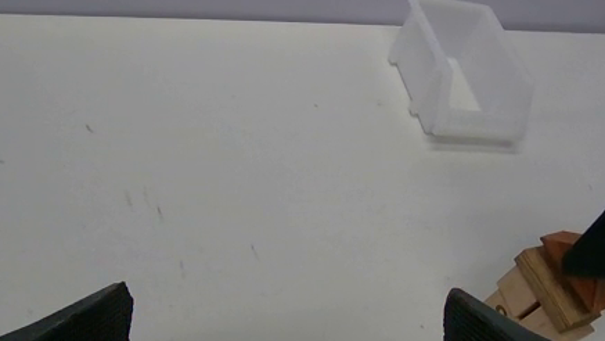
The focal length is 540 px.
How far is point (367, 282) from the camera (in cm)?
49.0
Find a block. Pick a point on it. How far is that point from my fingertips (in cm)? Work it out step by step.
Where the fingertips would meet: at (283, 295), depth ≈ 14.9 cm
Block: at (566, 311), depth ≈ 35.7 cm
Forward = object depth − fingertip depth = 35.7 − 14.9 = 20.8 cm
Right of the fingertips ≈ 17.9 cm
Down from the fingertips ≈ 3.5 cm
Total distance = √(forward² + right² + down²) = √(20.8² + 17.9² + 3.5²) = 27.7 cm
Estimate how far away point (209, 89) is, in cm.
57.0
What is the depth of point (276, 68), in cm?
61.5
